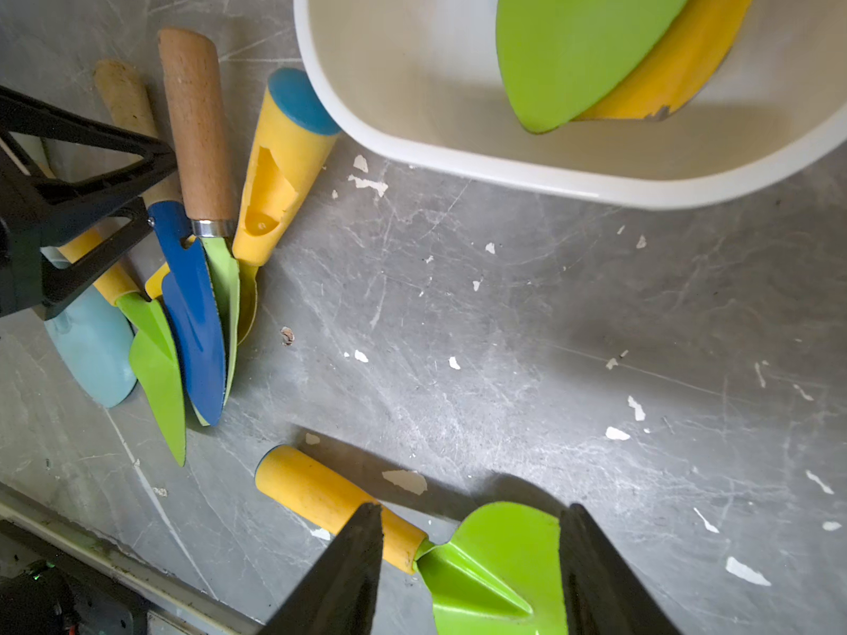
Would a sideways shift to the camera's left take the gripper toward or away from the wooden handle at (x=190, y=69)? Toward
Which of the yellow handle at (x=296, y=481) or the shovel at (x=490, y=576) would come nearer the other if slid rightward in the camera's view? The yellow handle
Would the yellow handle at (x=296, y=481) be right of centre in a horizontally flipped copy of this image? Yes
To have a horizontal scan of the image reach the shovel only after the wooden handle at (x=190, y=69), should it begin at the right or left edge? Left
